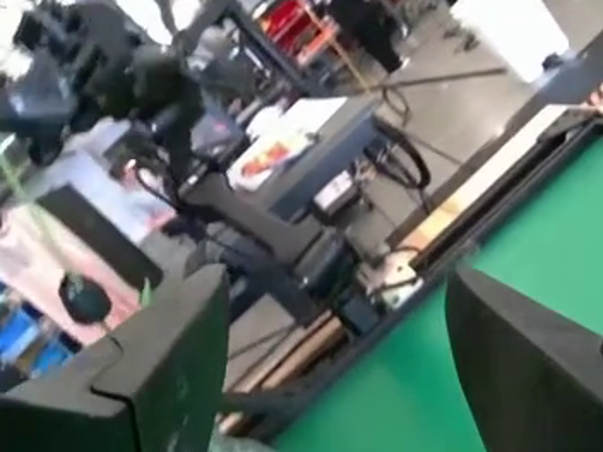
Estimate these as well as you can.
the point at x=216, y=295 distance from lens - 9.1 cm
depth reading for the point at x=492, y=267 - 63.3 cm
camera-nearest of the point at x=540, y=267 and the point at x=401, y=14 - the point at x=540, y=267
